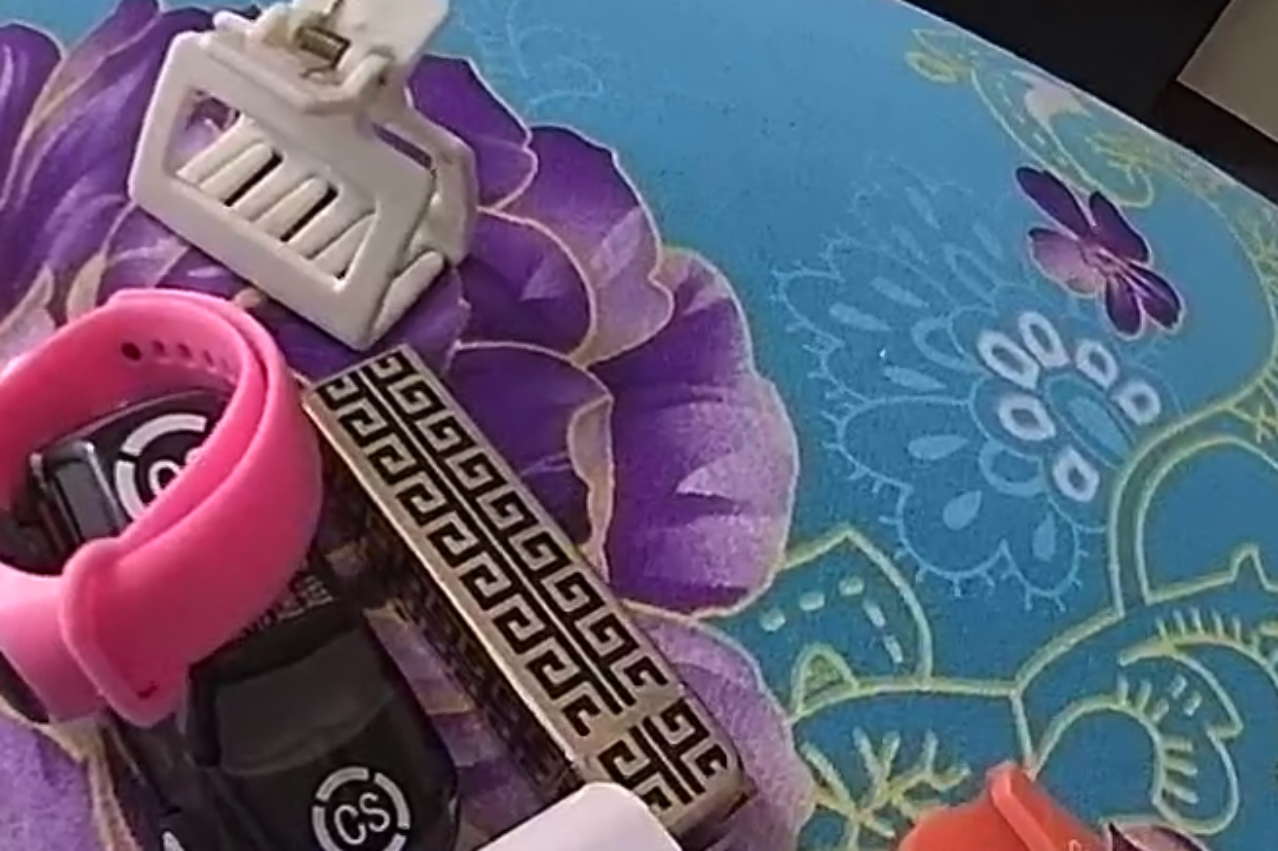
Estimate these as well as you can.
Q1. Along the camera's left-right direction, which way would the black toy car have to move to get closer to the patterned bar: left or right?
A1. right

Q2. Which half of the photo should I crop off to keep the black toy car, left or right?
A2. right

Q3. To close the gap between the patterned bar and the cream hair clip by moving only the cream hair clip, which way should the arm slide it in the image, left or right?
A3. right

